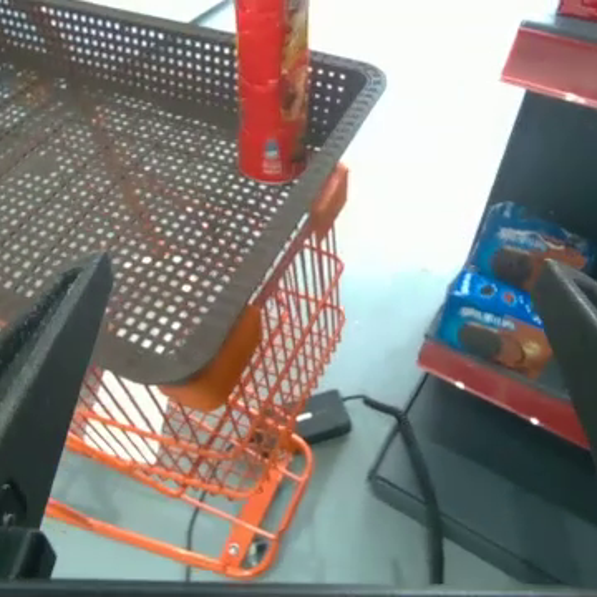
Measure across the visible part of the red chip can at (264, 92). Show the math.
True size ≈ 5.4 cm
Edge pixels: (237, 92), (307, 92)
Size in pixels = 307 − 237 = 70 px
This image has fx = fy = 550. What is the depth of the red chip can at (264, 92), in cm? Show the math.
Distance from the camera = focal length × true size ÷ size in pixels = 550 × 5.4 ÷ 70 = 42.4 cm
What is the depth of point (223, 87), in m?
0.513
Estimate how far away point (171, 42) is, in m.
0.512
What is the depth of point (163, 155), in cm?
49.0
